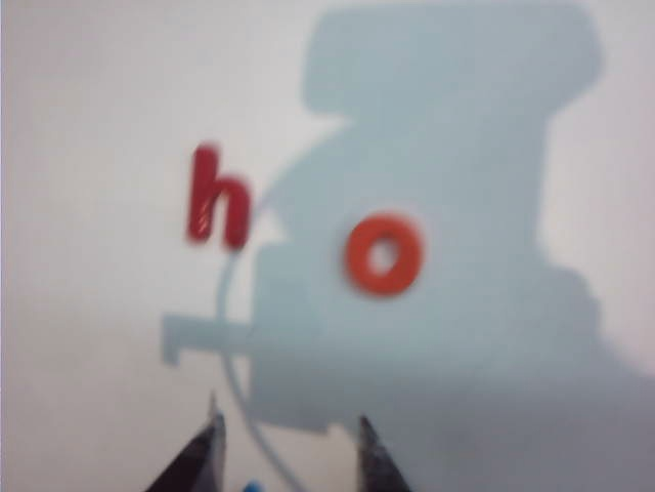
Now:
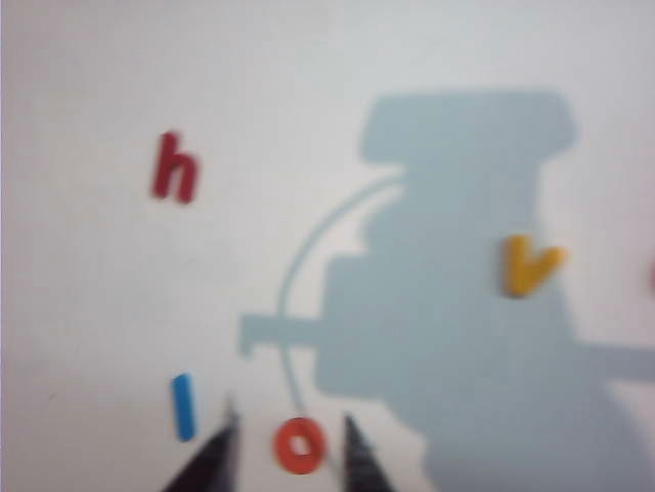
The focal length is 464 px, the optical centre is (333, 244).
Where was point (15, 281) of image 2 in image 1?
[17, 354]
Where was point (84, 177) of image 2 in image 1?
[89, 216]
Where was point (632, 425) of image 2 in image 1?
out of view
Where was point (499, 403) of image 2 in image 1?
out of view
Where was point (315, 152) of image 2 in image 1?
[426, 164]
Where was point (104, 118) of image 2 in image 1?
[107, 132]
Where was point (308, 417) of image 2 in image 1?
out of view
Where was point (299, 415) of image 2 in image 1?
out of view
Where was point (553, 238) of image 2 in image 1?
out of view
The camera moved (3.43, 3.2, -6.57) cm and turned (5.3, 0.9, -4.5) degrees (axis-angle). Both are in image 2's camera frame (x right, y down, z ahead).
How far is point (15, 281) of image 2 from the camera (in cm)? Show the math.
Match in image 1: (17, 354)
Lens distortion: small
Corrected for the turn = (17, 354) rotated by (-5.3, -0.9, 4.5) degrees = (-11, 375)
Shift in y = 375 - 281 = 94 px
Pixels from centre = 375 - 244 = 131 px
Depth = (focal length × move down - pixels from centre × move ahead) / shift = (464 × 3.2 - 131 × (-6.57)) / 94 = (1484.8 - (-860.67)) / 94 = 2345.47 / 94 = 25.0 cm
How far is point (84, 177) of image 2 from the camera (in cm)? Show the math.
Match in image 1: (89, 216)
Lens distortion: small
Corrected for the turn = (89, 216) rotated by (-5.3, -0.9, 4.5) degrees = (82, 239)
Shift in y = 239 - 177 = 62 px
Pixels from centre = 239 - 244 = -5 px
Depth = (focal length × move down - pixels from centre × move ahead) / shift = (464 × 3.2 - (-5) × (-6.57)) / 62 = (1484.8 - 32.85) / 62 = 1451.95 / 62 = 23.4 cm
